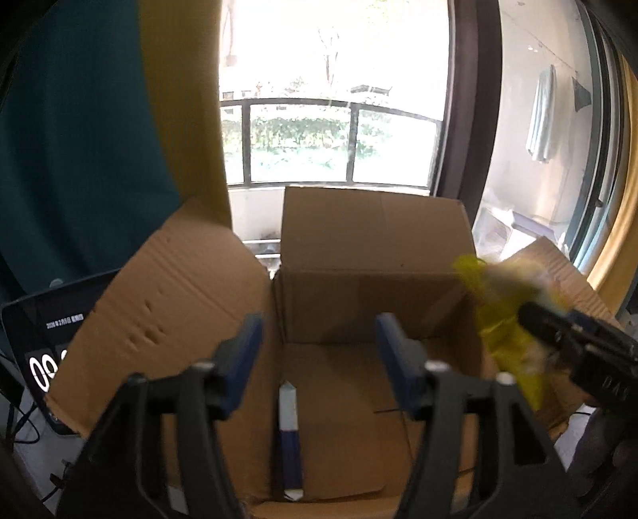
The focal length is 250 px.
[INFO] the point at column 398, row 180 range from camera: 1.88 metres
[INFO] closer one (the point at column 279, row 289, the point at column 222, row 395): the point at column 222, row 395
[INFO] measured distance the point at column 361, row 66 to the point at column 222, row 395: 1.80 metres
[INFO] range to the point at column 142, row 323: 0.10 metres
